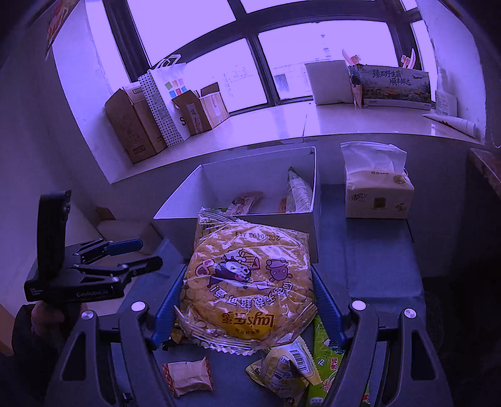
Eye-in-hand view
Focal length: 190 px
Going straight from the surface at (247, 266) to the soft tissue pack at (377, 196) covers twelve inches.
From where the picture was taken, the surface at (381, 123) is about fourteen inches away.
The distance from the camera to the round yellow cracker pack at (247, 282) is four inches.
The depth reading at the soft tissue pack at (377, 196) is eleven inches.
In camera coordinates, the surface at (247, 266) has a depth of four inches.
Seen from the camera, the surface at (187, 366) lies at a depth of eight inches.
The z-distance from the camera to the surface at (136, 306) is three inches.
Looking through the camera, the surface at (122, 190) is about thirty-one inches away.
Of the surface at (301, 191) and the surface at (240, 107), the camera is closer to the surface at (301, 191).
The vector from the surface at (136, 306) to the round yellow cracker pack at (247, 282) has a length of two inches.
